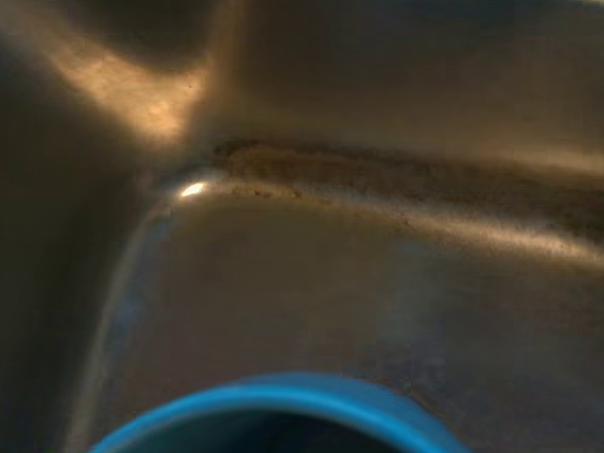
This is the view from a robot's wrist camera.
The surface at [69, 322] — depth?
35.4 centimeters

From this vantage point, how far off is the surface at [302, 346]?
34.6 centimeters

Depth estimate for the surface at [126, 219], please.
37.5 centimeters

What's the depth to the surface at [539, 335]?
32.1 centimeters

distance from camera to the surface at [365, 185]?
36.0 centimeters

How far does the camera sit from the surface at [367, 300]?
34.6 centimeters

camera to the surface at [467, 395] distance pls
32.0 centimeters

